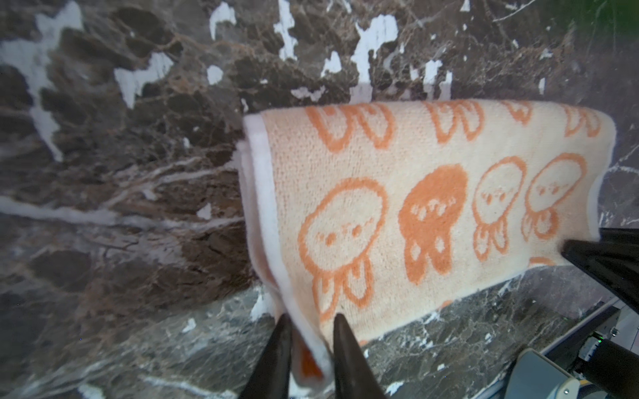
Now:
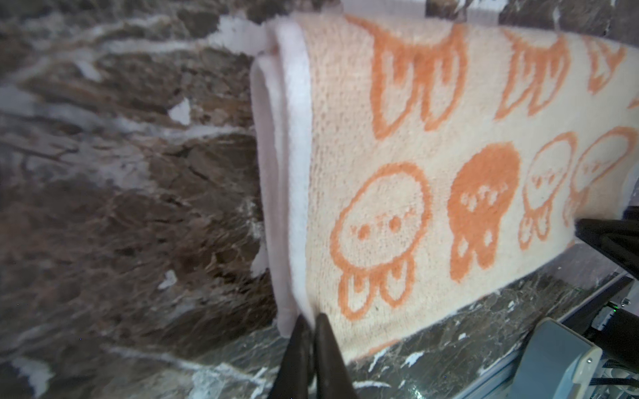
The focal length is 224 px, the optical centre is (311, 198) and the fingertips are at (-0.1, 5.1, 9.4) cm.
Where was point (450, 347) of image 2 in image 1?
[430, 377]
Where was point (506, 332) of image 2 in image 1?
[486, 362]
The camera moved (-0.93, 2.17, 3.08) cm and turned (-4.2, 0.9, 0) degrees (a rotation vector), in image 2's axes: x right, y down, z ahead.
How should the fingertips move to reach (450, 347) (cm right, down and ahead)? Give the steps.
In image 1: (430, 377)
Lens distortion: small
Without the rotation = (430, 377) rotated by (4.2, -0.9, 0) degrees = (419, 350)
Disparity in x = 419 - 450 = -31 px
Pixels from centre = 419 - 311 = 108 px
Depth = (focal length · move right - pixels from centre · move ahead) / disparity = (224 · (-0.93) - 108 · 3.08) / (-31) = (-208.32 - 332.64) / (-31) = -540.96 / (-31) = 17.5 cm
Right of the camera ≈ 10.9 cm
Down from the camera ≈ 10.9 cm
Offset = (right, down, depth) - fingertips = (10.9, 10.9, 17.5) - (-0.1, 5.1, 9.4) = (11.0, 5.8, 8.1) cm
Is that point where the fingertips would close? no
